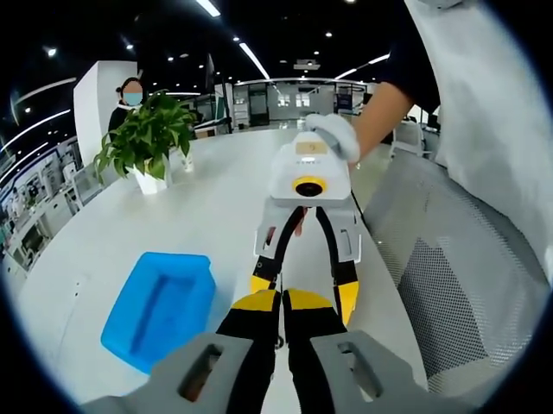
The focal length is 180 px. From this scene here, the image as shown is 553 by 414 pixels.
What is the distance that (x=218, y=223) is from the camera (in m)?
0.365

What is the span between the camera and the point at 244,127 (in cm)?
522.4

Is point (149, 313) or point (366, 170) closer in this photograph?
point (149, 313)

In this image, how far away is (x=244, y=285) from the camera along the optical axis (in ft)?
0.771

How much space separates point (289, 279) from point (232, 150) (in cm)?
86.3

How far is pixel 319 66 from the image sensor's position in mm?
4212

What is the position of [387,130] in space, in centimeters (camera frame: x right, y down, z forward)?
(17.2, -12.4, 23.8)

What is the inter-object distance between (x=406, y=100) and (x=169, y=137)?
1.985ft

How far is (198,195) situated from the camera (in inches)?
19.27

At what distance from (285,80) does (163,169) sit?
18.507 feet

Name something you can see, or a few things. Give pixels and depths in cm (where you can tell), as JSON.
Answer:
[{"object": "potted plant", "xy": [143, 142]}, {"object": "container", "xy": [160, 305], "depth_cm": 19.2}]

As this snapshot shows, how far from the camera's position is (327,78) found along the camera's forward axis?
4.780 metres

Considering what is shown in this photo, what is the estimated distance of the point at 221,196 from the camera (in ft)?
1.552

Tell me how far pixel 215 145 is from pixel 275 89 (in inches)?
192.12

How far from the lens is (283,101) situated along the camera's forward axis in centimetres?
500.3

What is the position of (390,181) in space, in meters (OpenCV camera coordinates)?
(0.210, -0.050, 0.300)

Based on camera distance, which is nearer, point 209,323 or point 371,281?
point 209,323

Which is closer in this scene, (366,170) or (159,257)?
(159,257)
